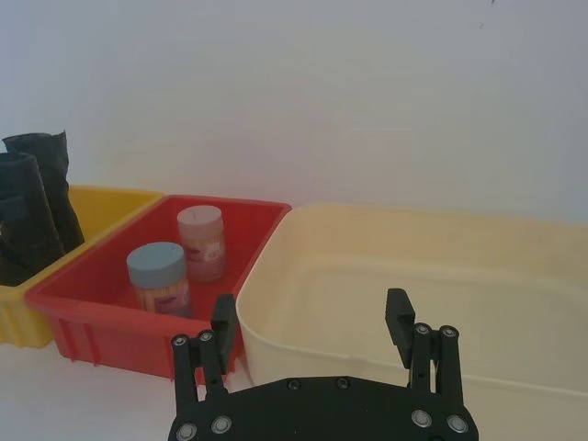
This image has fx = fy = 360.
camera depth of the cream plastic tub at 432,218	0.436 m
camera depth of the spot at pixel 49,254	0.375 m
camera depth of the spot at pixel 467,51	0.405 m
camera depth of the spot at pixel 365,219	0.453 m
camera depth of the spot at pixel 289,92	0.486 m
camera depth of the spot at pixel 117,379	0.304 m
